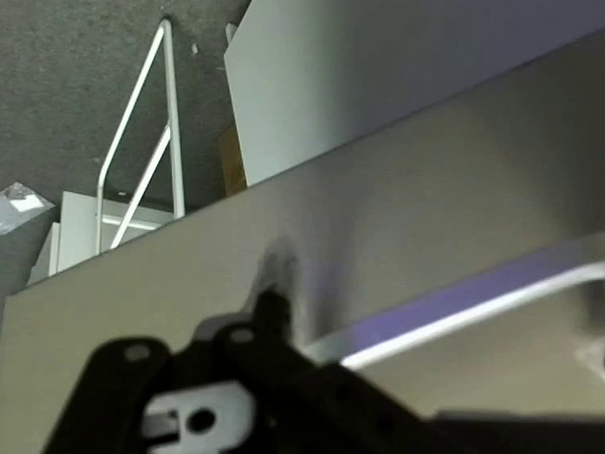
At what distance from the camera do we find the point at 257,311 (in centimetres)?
12.7

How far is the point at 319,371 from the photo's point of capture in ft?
0.32

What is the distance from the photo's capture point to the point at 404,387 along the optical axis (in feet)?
0.55

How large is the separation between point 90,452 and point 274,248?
0.11 metres

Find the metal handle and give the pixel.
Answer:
(481, 301)

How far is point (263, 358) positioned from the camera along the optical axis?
0.11 metres

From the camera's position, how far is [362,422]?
84 millimetres

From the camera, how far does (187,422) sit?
11.0 cm

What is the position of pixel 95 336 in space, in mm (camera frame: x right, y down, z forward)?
(-68, 36, 201)

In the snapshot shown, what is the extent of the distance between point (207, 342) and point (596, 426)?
7.2 centimetres

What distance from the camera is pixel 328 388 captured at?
9.1 cm

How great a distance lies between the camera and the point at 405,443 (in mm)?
79

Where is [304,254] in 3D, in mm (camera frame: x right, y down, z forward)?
(1, 8, 181)
